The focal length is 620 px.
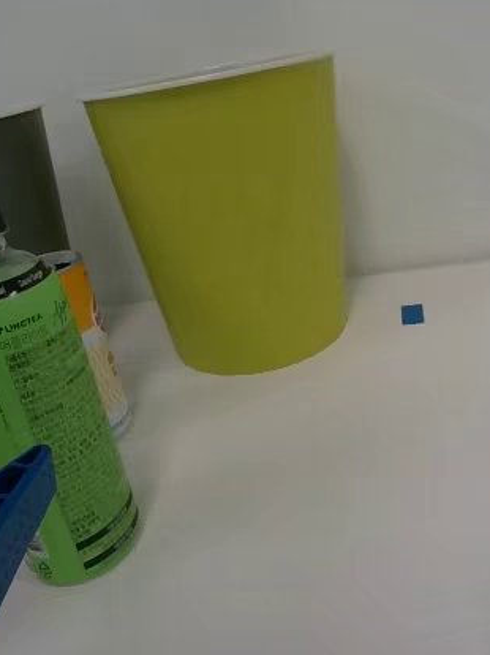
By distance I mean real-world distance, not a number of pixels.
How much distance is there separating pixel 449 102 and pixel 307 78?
0.686 feet

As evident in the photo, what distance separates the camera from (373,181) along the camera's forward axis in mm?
598

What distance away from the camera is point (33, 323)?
27.7cm

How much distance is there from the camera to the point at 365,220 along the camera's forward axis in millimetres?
620

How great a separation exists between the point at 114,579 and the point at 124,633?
3.5cm

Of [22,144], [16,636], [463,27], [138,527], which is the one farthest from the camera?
[463,27]

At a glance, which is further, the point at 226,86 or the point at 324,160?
the point at 324,160

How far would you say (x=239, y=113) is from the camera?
1.299 feet

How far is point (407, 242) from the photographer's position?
0.625m

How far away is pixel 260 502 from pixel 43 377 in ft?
0.500

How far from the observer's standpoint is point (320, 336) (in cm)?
50.9

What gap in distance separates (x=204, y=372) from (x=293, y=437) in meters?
0.127

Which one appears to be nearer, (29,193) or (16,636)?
(16,636)

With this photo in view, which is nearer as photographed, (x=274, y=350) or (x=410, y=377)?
(x=410, y=377)

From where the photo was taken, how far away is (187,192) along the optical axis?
427 millimetres

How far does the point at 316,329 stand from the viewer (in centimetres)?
50.4

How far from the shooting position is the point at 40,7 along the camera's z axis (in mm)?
564

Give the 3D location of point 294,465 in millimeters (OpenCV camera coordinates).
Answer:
(31, 85, 391)

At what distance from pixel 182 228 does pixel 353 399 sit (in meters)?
0.173

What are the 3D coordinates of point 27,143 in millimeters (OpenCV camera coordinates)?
(-160, -136, 457)

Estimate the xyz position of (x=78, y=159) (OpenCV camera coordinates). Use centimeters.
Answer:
(-17.0, -17.3, 63.2)

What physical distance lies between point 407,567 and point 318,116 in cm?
29.7

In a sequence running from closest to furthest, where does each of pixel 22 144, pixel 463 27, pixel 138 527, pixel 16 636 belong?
pixel 16 636
pixel 138 527
pixel 22 144
pixel 463 27
